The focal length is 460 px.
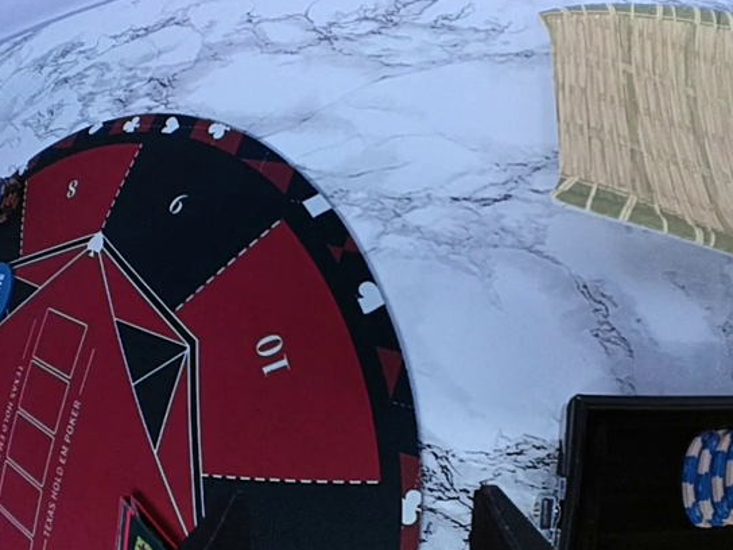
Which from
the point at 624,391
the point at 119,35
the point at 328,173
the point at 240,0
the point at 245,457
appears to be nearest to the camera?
the point at 624,391

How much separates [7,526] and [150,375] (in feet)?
0.561

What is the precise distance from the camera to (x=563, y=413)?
7.17 inches

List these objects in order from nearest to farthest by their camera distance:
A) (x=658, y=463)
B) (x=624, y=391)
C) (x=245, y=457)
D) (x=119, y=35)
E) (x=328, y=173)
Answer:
1. (x=658, y=463)
2. (x=624, y=391)
3. (x=245, y=457)
4. (x=328, y=173)
5. (x=119, y=35)

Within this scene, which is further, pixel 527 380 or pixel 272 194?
pixel 272 194

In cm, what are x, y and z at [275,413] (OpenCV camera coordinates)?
(-4.2, 6.4, 20.7)

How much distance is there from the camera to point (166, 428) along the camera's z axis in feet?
0.709

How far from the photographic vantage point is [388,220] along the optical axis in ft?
0.754

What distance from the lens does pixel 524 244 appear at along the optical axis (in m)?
0.211

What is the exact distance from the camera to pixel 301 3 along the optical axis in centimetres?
30.7

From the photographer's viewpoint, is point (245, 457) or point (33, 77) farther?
point (33, 77)

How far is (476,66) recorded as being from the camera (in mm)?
252

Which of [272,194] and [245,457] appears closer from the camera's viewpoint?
[245,457]

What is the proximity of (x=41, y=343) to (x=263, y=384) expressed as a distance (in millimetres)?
172

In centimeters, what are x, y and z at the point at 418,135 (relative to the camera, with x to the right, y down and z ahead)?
(2.8, -7.5, 24.3)

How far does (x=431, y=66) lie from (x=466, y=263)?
0.417 ft

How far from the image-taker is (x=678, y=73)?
0.205 m

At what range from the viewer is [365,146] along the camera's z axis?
24.8cm

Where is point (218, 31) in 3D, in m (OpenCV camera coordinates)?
(-0.114, -0.190, 0.318)

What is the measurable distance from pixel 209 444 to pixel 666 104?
0.965 ft

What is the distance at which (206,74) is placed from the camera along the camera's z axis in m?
0.301

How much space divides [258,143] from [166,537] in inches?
8.84

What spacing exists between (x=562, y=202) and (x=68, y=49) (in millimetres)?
492
